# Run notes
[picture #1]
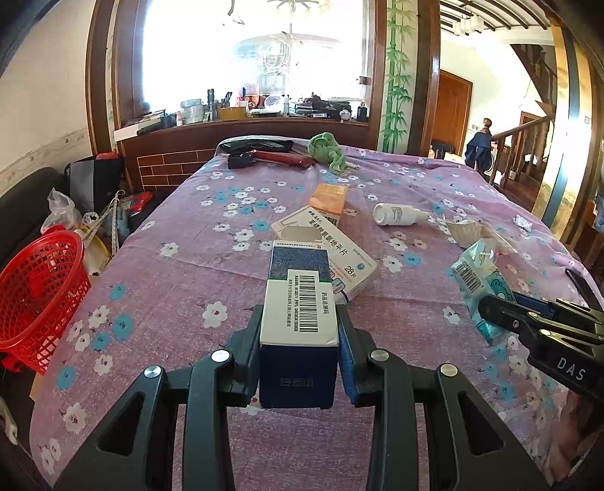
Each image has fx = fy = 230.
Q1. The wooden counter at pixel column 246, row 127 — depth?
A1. Its depth is about 788 mm.

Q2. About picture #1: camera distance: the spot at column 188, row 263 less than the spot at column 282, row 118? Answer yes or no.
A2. yes

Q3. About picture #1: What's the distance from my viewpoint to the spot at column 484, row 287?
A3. Roughly 135 mm.

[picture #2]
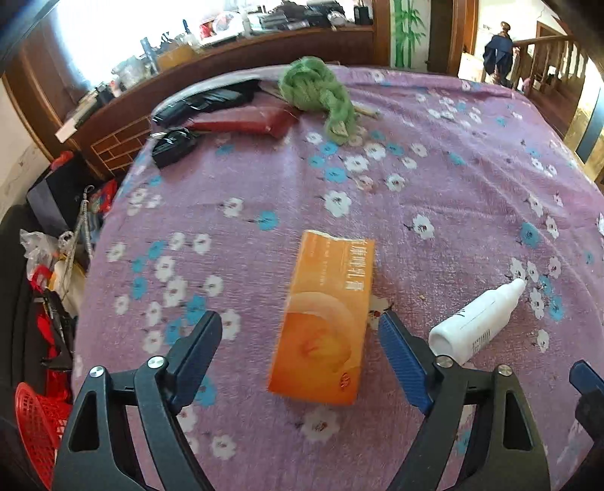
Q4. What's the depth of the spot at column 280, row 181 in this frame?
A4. 212 mm or so.

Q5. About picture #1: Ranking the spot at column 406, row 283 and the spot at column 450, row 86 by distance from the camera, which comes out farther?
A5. The spot at column 450, row 86, it's more distant.

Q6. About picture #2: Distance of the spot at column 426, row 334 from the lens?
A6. I'd say 129 mm.

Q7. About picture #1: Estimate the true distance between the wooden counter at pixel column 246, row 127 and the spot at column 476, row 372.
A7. approx 943 mm

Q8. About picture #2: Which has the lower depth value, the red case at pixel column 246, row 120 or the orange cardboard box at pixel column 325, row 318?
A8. The orange cardboard box.

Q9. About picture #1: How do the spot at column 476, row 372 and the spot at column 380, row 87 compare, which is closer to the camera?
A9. The spot at column 476, row 372 sits closer.

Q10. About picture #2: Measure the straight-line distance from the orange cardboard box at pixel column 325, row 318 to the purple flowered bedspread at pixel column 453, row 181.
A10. Roughly 187 mm in a straight line.

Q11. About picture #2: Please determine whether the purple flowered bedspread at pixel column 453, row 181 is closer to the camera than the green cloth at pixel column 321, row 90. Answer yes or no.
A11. yes

